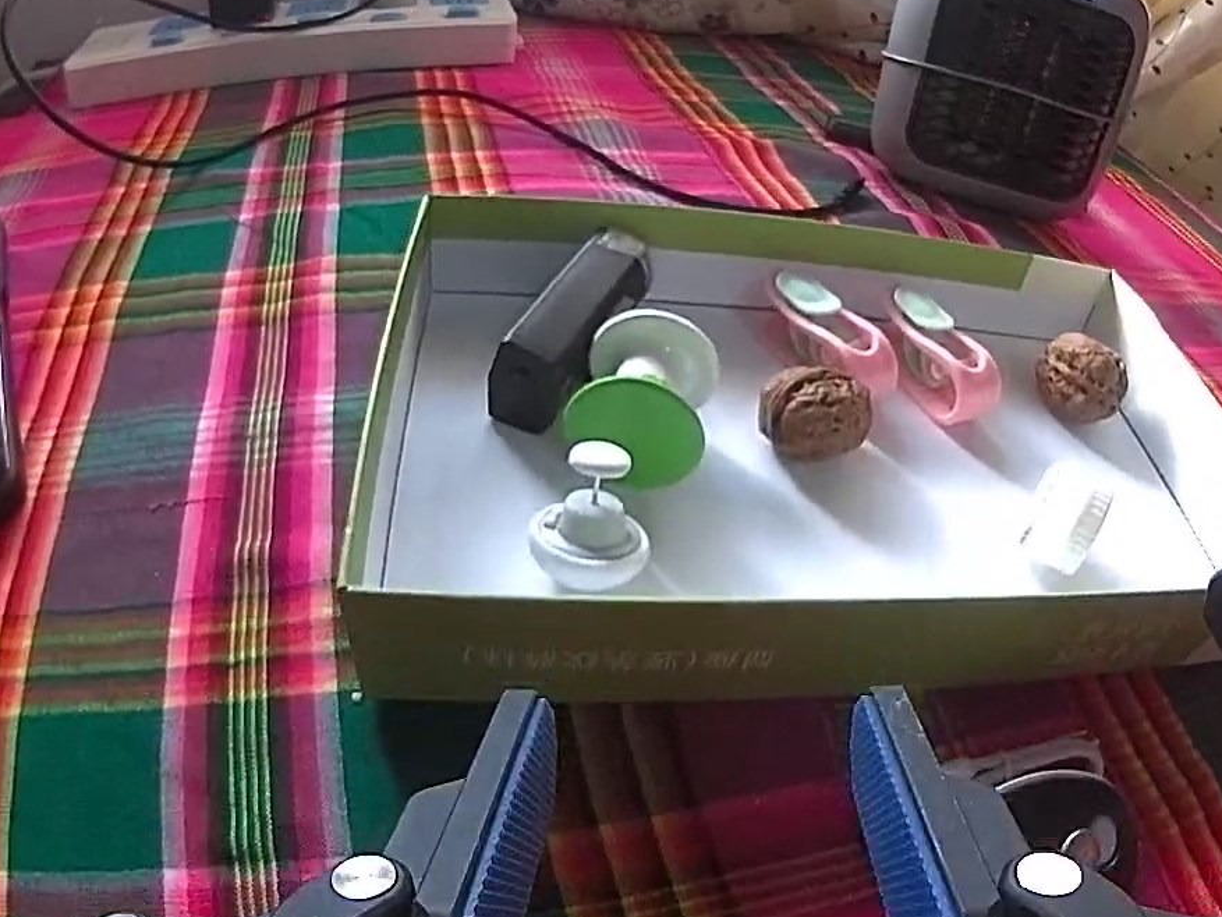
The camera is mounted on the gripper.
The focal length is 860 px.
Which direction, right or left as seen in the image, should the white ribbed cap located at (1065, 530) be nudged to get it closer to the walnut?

left

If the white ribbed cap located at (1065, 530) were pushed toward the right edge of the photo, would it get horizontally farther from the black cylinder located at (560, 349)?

yes

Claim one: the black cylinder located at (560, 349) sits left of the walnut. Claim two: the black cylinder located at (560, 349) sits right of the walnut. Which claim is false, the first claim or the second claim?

the second claim

